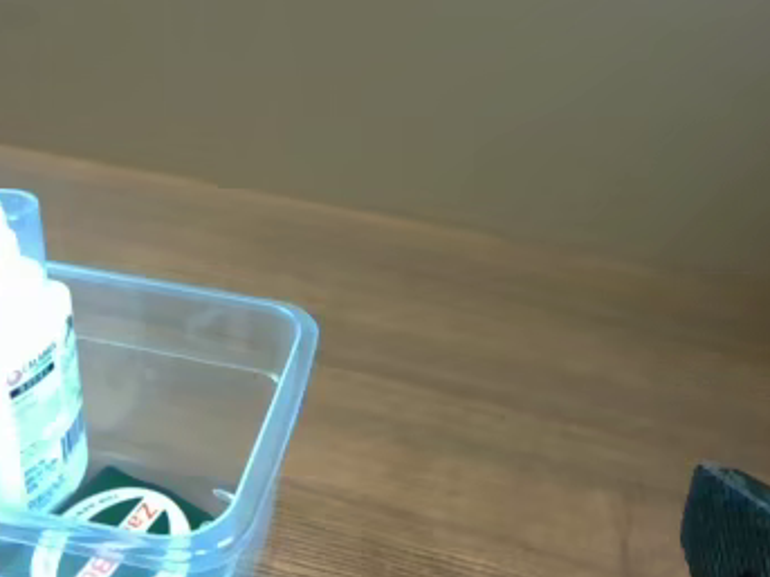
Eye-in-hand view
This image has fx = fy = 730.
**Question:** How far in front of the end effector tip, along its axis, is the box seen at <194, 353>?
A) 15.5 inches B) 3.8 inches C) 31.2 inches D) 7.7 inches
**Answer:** D) 7.7 inches

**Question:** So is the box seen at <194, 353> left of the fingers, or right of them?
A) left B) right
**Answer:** A) left

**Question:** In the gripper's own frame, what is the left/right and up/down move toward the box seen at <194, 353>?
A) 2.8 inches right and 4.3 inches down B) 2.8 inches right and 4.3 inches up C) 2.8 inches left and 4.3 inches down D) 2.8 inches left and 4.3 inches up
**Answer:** C) 2.8 inches left and 4.3 inches down

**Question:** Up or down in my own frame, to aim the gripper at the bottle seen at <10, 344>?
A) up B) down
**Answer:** B) down

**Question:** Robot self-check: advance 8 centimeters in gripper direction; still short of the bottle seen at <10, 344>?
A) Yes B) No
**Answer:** A) Yes

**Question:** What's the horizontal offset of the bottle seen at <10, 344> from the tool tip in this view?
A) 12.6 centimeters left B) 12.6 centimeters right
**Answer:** A) 12.6 centimeters left

